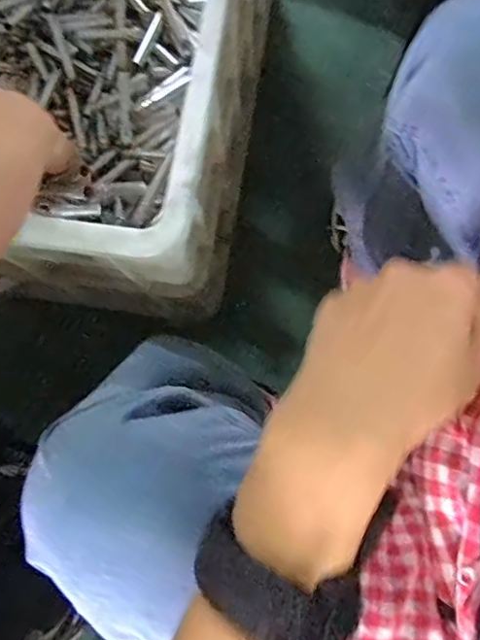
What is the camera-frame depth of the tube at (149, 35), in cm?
71.7
